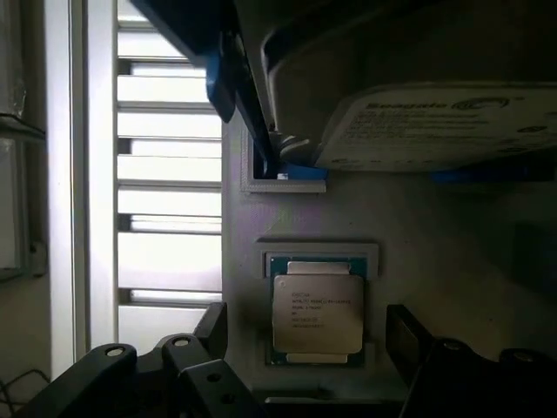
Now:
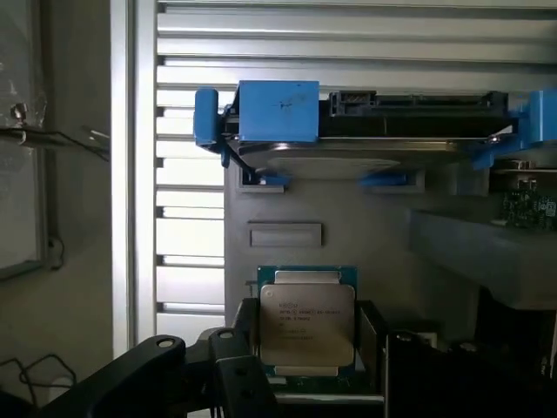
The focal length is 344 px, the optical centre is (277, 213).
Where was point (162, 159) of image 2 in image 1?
[128, 142]
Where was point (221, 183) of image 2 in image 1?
[217, 178]
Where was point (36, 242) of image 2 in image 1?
[15, 247]
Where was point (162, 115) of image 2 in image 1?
[126, 72]
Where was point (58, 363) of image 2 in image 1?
[41, 379]
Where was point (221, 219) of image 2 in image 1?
[216, 235]
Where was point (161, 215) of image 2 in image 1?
[125, 227]
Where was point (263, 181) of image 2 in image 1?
[284, 175]
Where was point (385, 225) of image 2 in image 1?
[476, 244]
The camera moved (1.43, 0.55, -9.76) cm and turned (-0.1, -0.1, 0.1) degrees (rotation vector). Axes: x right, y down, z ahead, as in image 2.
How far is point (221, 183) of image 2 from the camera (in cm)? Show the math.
Same point in image 1: (217, 178)
Lens distortion: small
Without the rotation = (217, 178) rotated by (0.1, 0.1, -0.1) degrees = (218, 178)
Shift in y = 178 - 183 = -5 px, too small to triangulate
Depth by eye ≈ 27.4 cm
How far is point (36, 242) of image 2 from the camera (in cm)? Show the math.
Same point in image 1: (15, 247)
Lens distortion: small
Without the rotation = (15, 247) rotated by (0.1, 0.1, -0.1) degrees = (16, 247)
Shift in x = 16 - 36 = -20 px
Pixels from centre = 16 - 277 = -261 px
Depth = (focal length * move right - pixels from centre * move ahead) / shift = (344 * 1.43 - (-261) * (-9.76)) / (-20) = (491.92 - 2547.36) / (-20) = -2055.44 / (-20) = 102.8 cm
